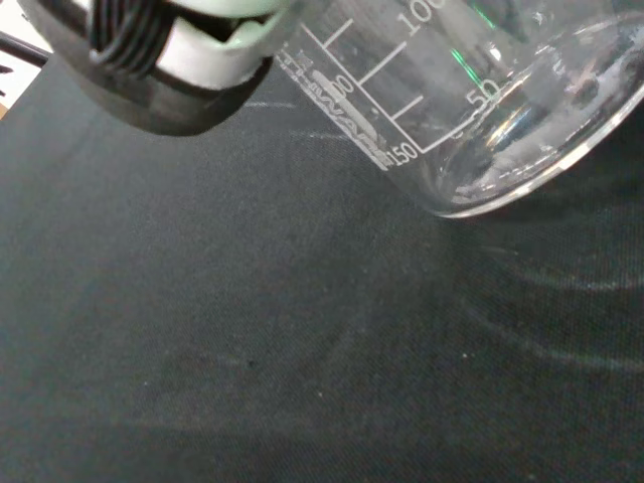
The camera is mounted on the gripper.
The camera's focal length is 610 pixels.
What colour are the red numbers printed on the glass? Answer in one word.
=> White
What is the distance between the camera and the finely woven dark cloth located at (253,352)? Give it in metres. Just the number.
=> 0.170
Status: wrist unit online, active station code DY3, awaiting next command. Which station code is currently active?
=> The active station code is DY3.
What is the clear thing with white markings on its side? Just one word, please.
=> Beaker
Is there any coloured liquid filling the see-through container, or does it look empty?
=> It looks empty
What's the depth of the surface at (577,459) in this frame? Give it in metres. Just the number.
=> 0.105
